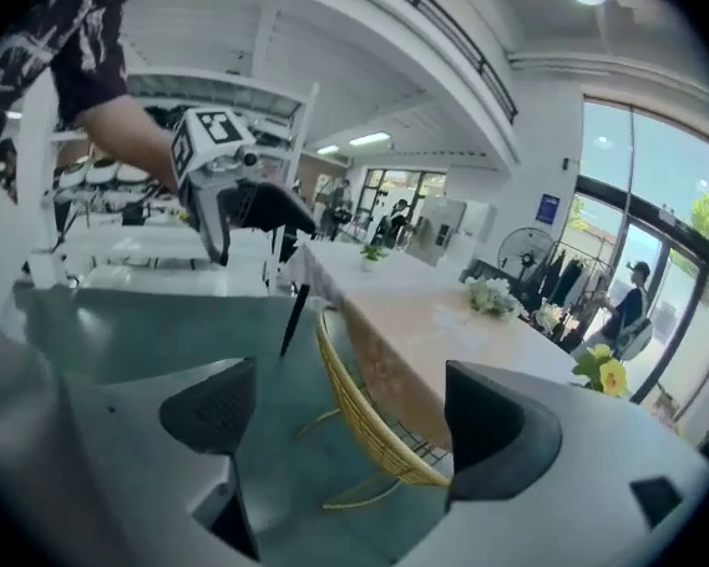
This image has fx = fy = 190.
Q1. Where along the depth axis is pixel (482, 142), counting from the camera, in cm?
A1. 165.4 cm

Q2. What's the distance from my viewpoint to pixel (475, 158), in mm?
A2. 2404 mm

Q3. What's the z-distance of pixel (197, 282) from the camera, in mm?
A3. 1610 mm

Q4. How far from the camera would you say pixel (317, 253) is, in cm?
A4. 66.2 cm

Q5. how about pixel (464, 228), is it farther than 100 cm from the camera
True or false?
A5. true

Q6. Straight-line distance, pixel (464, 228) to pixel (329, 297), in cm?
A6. 298.4 cm

